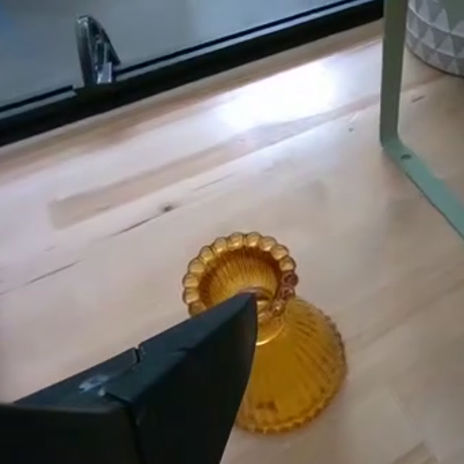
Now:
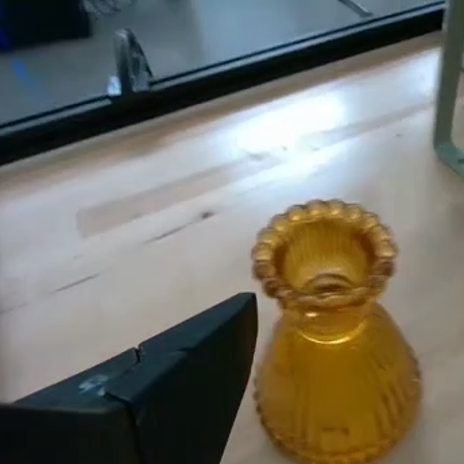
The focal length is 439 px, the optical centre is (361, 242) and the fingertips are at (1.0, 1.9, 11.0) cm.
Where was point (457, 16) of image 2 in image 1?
[394, 15]
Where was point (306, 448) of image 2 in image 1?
[246, 419]
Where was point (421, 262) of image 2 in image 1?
[360, 256]
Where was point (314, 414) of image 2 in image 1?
[248, 395]
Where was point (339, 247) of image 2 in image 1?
[257, 267]
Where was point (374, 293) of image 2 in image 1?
[286, 302]
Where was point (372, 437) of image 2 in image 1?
[295, 412]
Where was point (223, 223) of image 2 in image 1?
[183, 216]
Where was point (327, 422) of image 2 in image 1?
[259, 401]
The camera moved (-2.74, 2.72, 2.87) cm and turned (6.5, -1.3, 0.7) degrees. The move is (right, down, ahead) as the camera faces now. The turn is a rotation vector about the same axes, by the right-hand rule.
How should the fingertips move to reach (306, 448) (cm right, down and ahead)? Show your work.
In image 1: (246, 419)
Lens distortion: small
Without the rotation = (246, 419) rotated by (-6.5, 1.3, -0.7) degrees = (253, 480)
Parallax in x = 253 - 306 = -53 px
Pixels from centre = 253 - 361 = -108 px
Depth = (focal length × move right - pixels from centre × move ahead) / parallax = (439 × (-2.74) - (-108) × 2.87) / (-53) = (-1202.86 - (-309.96)) / (-53) = -892.9 / (-53) = 16.8 cm
Right of the camera = (x - centre x) × depth / focal length = (306 - 361) × 16.8 / 439 = -2.1 cm
Down from the camera = (y - centre y) × depth / focal length = (448 - 242) × 16.8 / 439 = 7.9 cm
Offset = (right, down, depth) - fingertips = (-2.1, 7.9, 16.8) - (1.0, 1.9, 11.0) = (-3.1, 6.0, 5.8) cm
Between the fingers? no
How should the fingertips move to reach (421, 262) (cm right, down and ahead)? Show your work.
In image 1: (360, 256)
Lens distortion: small
Without the rotation = (360, 256) rotated by (-6.5, 1.3, -0.7) degrees = (370, 306)
Parallax in x = 370 - 421 = -51 px
Pixels from centre = 370 - 361 = 9 px
Depth = (focal length × move right - pixels from centre × move ahead) / parallax = (439 × (-2.74) - 9 × 2.87) / (-51) = (-1202.86 - 25.83) / (-51) = -1228.69 / (-51) = 24.1 cm
Right of the camera = (x - centre x) × depth / focal length = (421 - 361) × 24.1 / 439 = 3.3 cm
Down from the camera = (y - centre y) × depth / focal length = (262 - 242) × 24.1 / 439 = 1.1 cm
Offset = (right, down, depth) - fingertips = (3.3, 1.1, 24.1) - (1.0, 1.9, 11.0) = (2.3, -0.8, 13.1) cm
Between the fingers? no
